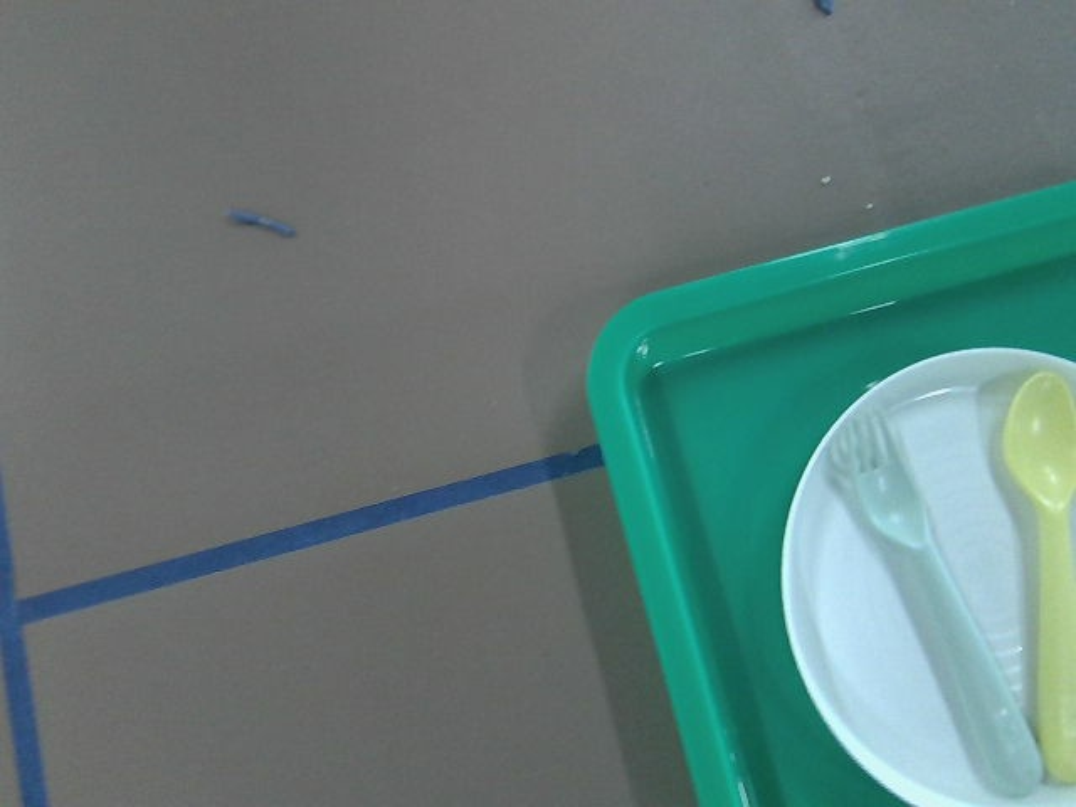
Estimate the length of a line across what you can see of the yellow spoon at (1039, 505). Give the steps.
Actual span ≈ 15.1 cm
Endpoints: (1039, 372), (1039, 742)
Span in pixels = 742 - 372 = 370 px
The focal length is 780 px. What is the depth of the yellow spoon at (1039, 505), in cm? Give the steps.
Depth = focal length * actual span / span in pixels = 780 * 15.1 / 370 = 31.8 cm
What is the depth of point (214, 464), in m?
0.33
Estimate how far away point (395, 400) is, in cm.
33.8
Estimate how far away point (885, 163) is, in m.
0.36
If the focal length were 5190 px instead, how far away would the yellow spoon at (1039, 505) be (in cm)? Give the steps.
Depth = focal length * actual span / span in pixels = 5190 * 15.1 / 370 = 211.8 cm
